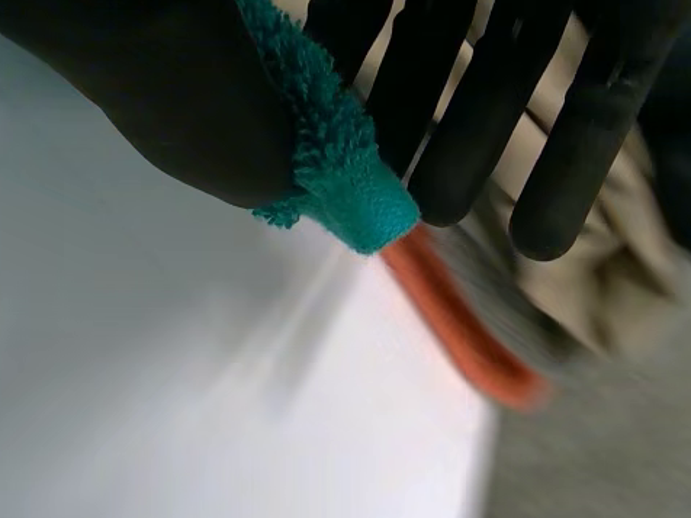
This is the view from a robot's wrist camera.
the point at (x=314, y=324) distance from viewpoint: 230 millimeters
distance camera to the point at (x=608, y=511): 981 millimeters
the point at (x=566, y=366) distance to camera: 261 millimeters
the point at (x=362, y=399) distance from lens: 235 millimeters
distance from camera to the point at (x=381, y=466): 229 millimeters
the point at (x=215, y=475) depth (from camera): 173 millimeters
